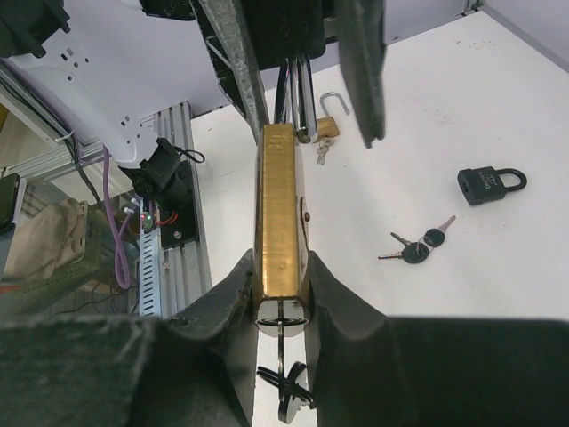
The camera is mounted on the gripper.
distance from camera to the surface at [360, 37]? roughly 12.5 cm
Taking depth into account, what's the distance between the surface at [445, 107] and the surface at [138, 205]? roughly 62.1 cm
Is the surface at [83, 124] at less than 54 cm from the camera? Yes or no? no
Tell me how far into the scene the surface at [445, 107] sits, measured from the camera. roughly 63.3 cm
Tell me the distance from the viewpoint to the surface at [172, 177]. roughly 60.3 cm
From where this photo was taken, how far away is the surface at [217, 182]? roughly 67.0 cm
